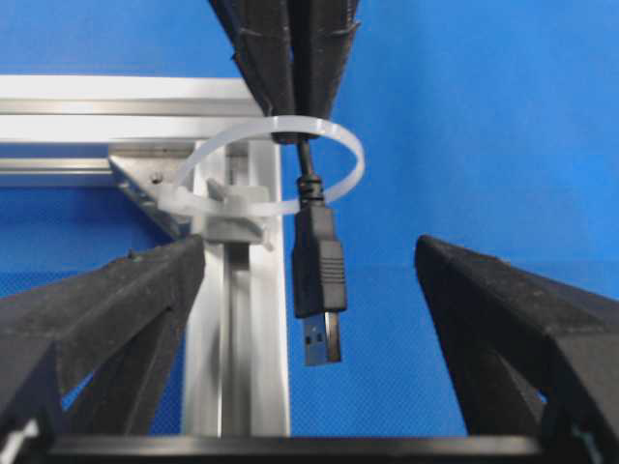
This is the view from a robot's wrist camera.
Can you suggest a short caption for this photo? USB plug dangling near an aluminium frame
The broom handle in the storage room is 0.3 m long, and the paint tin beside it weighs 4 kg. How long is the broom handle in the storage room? 0.3 m
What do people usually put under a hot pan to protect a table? A trivet or heatproof mat
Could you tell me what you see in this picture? A black USB plug hangs below a dark clamp-like part, with a translucent white loop around its cable, silver aluminium frame bars behind it and a blue background, while dark gripper fingers reach in from both sides.
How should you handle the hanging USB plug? Grip its black body gently, not the metal tip.
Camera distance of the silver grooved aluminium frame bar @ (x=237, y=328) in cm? 18.6
